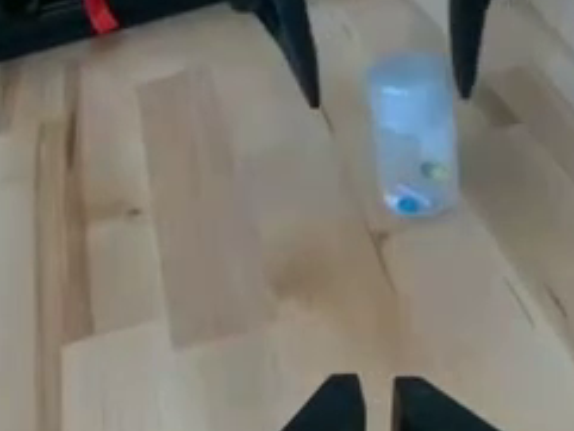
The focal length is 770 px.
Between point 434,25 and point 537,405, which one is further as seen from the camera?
point 434,25

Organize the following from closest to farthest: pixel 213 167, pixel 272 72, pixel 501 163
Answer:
pixel 501 163 → pixel 213 167 → pixel 272 72

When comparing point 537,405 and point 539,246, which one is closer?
point 537,405

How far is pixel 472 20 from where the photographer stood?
29.4cm

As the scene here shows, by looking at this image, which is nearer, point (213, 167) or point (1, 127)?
point (213, 167)

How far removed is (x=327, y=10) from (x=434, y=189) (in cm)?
21.3

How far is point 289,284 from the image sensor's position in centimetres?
31.3

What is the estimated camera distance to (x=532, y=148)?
35.1cm

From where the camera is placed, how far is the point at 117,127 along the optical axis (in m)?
0.431

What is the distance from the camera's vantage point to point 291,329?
29.3 cm

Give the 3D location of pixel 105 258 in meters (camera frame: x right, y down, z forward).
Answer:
(-0.080, 0.020, 0.346)

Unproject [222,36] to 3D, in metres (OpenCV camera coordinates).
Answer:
(-0.040, -0.111, 0.492)

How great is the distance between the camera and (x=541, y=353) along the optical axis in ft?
0.863

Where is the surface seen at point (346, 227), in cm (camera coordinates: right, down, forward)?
(2.6, 0.5, 33.2)

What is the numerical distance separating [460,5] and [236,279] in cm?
13.8

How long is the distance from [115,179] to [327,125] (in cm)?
11.0

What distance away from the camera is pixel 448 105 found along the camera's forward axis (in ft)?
0.995

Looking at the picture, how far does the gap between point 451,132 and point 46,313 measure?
0.602ft

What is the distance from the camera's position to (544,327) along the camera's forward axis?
0.271 metres

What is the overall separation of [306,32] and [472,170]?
0.338 ft

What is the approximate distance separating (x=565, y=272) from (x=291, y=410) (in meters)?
0.117

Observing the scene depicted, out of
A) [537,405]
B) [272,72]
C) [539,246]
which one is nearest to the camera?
[537,405]

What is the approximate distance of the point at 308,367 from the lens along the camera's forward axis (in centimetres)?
27.8
